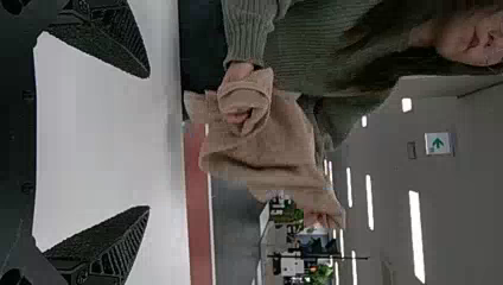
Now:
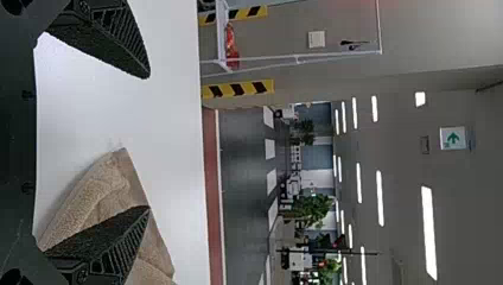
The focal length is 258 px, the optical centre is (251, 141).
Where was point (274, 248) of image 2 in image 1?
[266, 254]
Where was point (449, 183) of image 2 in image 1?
[434, 187]
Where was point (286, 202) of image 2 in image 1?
[277, 207]
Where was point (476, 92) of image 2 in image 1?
[457, 98]
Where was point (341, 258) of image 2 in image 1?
[332, 263]
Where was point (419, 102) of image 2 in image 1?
[405, 108]
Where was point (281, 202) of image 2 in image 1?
[273, 207]
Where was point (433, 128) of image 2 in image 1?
[419, 134]
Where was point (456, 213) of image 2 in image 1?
[441, 216]
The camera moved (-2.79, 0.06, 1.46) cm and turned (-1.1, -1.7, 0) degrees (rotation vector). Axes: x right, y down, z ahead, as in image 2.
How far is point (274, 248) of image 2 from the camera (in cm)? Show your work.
In image 1: (266, 254)
Lens distortion: small
Corrected for the turn = (266, 254) rotated by (1.1, 1.7, 0) degrees = (274, 248)
Disparity in x = 274 - 274 = 0 px, too small to triangulate
Depth by eye ≈ 656.6 cm
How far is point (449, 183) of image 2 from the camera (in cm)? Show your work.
In image 1: (434, 187)
Lens distortion: small
Corrected for the turn = (434, 187) rotated by (1.1, 1.7, 0) degrees = (445, 183)
Disparity in x = 445 - 449 = -4 px, too small to triangulate
Depth by eye ≈ 303.4 cm
